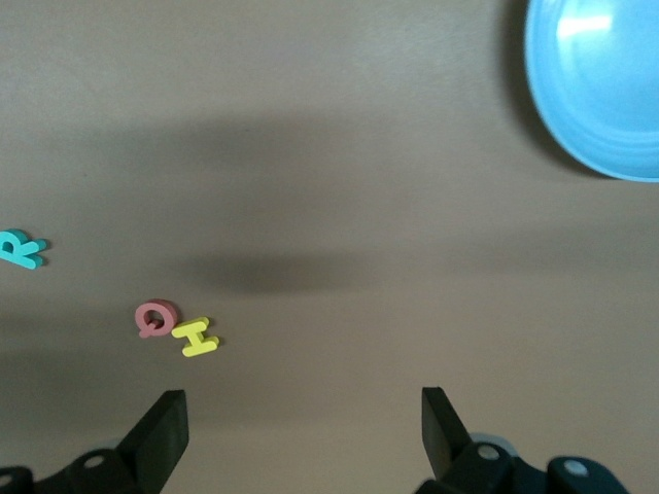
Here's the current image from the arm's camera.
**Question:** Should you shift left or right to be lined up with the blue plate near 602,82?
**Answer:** Right.

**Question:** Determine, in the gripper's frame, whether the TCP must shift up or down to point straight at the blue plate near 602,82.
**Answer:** Up.

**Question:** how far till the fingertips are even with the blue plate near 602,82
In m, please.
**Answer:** 0.109 m.

